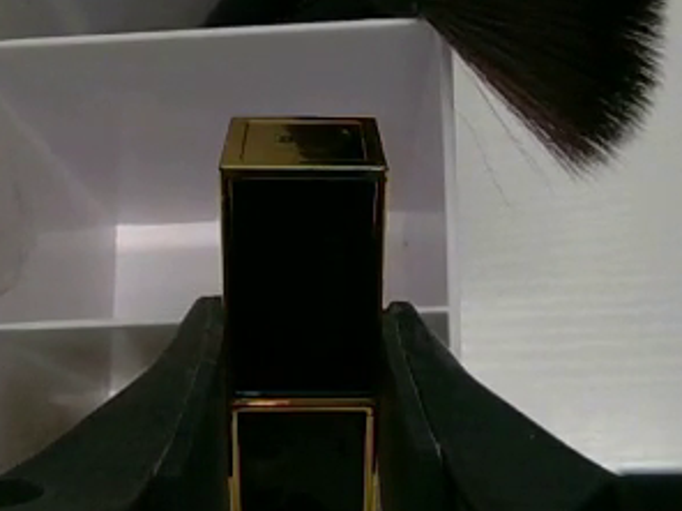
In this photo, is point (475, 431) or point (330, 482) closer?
point (475, 431)

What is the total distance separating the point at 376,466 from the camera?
137mm

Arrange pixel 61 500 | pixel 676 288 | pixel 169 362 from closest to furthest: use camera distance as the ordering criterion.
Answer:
pixel 61 500 → pixel 169 362 → pixel 676 288

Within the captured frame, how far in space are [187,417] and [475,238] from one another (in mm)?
188

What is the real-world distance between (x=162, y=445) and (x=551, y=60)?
8.8cm

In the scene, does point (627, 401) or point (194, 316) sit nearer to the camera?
point (194, 316)

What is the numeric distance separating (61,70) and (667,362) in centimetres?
18.4

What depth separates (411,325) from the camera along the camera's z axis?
132 mm

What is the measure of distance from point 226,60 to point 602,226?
0.143 m

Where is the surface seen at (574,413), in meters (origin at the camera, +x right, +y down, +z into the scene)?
(0.065, 0.044, 0.259)

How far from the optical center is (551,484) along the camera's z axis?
0.078 metres

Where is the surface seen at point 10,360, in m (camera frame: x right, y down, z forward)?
(-0.067, 0.021, 0.182)

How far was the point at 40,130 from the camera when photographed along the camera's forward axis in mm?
202

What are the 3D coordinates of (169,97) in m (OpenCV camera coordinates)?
(-0.037, -0.034, 0.192)

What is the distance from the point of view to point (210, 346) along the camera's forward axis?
4.78 inches

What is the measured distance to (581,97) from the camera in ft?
0.457

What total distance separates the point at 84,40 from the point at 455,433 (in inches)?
4.45

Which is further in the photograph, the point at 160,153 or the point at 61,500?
the point at 160,153

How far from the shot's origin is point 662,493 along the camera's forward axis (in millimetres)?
37

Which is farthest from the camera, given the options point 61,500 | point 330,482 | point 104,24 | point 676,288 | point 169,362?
point 676,288

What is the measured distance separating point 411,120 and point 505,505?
146 mm

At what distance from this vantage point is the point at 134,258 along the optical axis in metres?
0.272

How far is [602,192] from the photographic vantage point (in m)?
0.277
